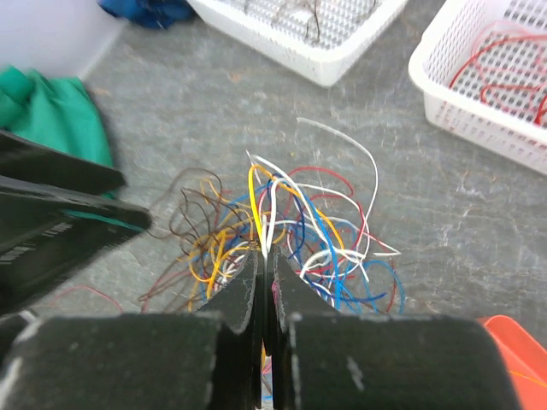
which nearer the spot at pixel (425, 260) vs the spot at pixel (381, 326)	spot at pixel (381, 326)
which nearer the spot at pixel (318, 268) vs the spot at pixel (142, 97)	spot at pixel (318, 268)
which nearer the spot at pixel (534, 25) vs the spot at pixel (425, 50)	spot at pixel (425, 50)
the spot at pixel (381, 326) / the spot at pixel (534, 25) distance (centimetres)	59.3
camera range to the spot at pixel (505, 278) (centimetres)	36.0
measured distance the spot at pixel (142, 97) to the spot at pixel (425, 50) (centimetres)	42.2
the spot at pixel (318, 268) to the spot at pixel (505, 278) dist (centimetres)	20.3
